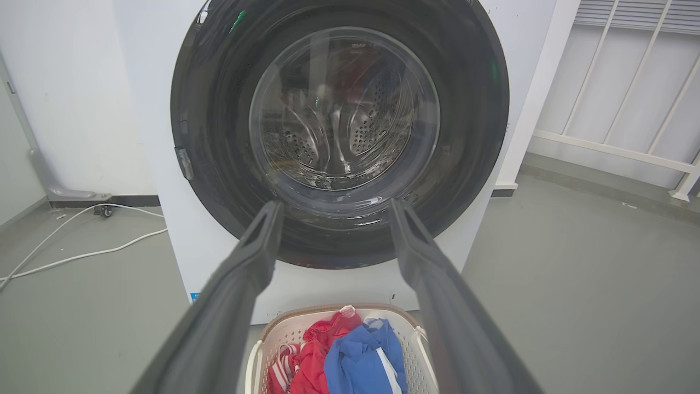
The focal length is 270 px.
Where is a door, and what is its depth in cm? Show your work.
Location: (219, 137)
Endpoints: (173, 134), (503, 134)
Apparent size = 503 − 173 = 330 px
True size ≈ 47.8 cm
Distance from the camera = focal length × true size ÷ apparent size = 270 × 47.8 ÷ 330 = 39.1 cm
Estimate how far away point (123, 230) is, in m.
0.928
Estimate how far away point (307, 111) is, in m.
0.439
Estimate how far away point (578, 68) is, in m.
1.429
